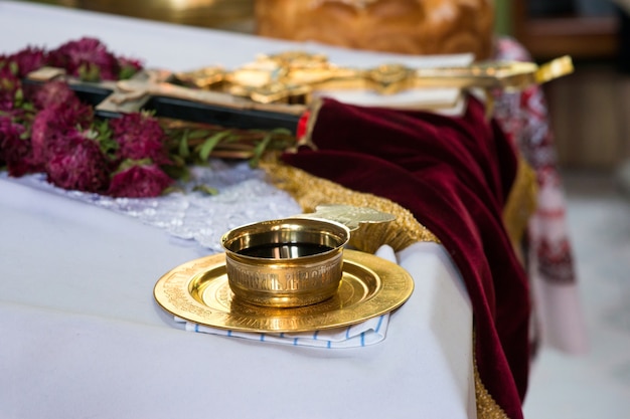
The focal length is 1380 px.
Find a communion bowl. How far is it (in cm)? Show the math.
Pixel: (285, 261)
Edges: (225, 267), (342, 254)
Size in the image = √((342 − 225)² + (267 − 254)²) = 118 px
Physical size ≈ 7.1 cm
Depth = focal length × physical size / size in the image = 1380 × 7.1 / 118 = 83.0 cm
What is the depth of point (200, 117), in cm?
110.7
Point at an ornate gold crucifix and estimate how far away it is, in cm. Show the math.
Pixel: (377, 78)
Edges: (178, 78), (571, 69)
Size in the image = √((571 − 178)² + (78 − 69)²) = 393 px
Physical size ≈ 37.2 cm
Depth = focal length × physical size / size in the image = 1380 × 37.2 / 393 = 130.6 cm
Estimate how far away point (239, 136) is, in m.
1.12
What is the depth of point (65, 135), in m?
1.03
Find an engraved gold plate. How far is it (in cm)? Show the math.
Pixel: (235, 315)
Edges: (155, 298), (411, 292)
Size in the image = √((411 − 155)² + (298 − 292)²) = 256 px
Physical size ≈ 15.8 cm
Depth = focal length × physical size / size in the image = 1380 × 15.8 / 256 = 85.2 cm
